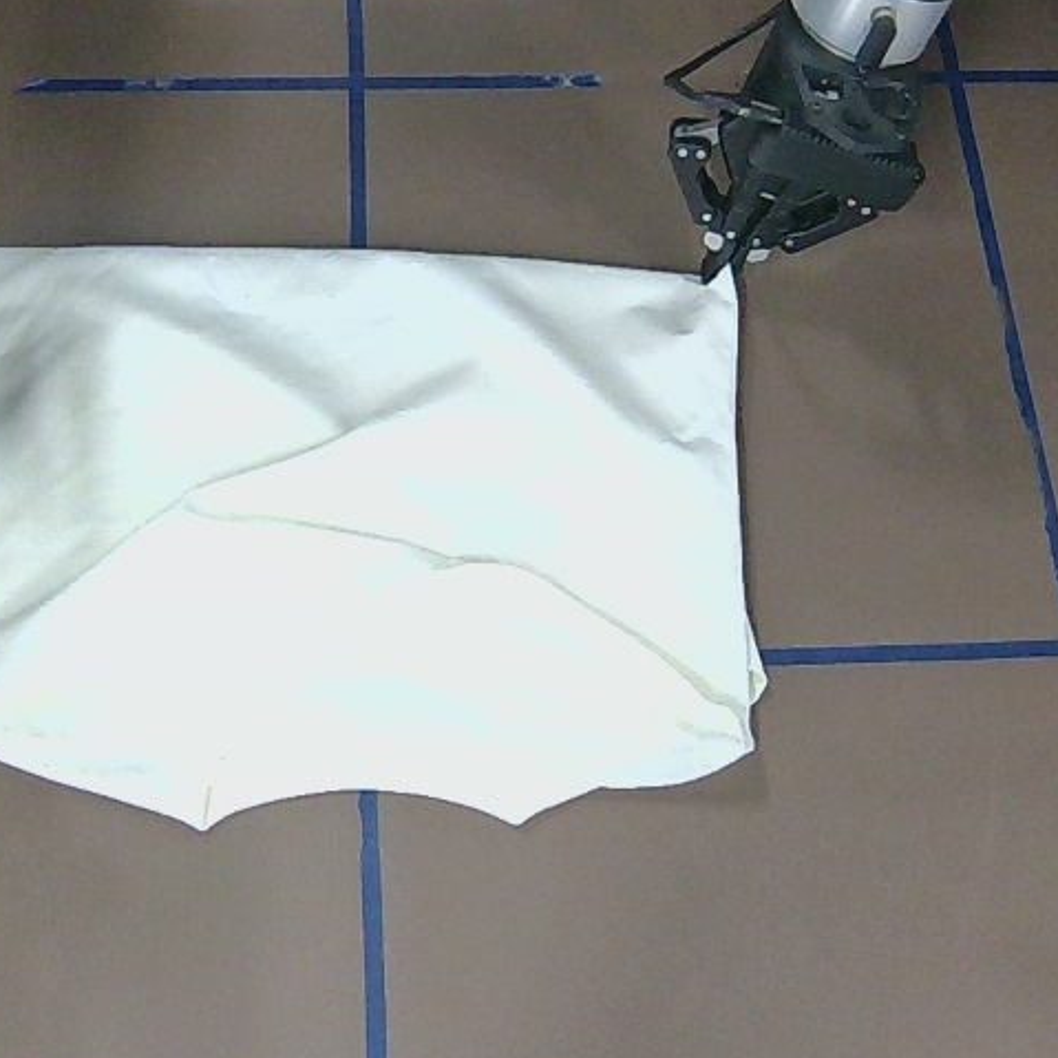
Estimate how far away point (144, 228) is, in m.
0.949
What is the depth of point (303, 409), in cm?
87.6
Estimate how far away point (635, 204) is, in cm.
96.6
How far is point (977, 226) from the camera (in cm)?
97.3
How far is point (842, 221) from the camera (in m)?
0.873
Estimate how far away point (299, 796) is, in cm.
80.6
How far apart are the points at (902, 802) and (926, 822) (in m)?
0.016
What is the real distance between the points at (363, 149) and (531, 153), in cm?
10.7
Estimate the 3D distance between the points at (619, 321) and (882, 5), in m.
0.242
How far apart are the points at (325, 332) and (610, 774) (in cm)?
30.6
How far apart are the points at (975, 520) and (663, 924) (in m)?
0.300
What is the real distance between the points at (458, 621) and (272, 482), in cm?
12.9
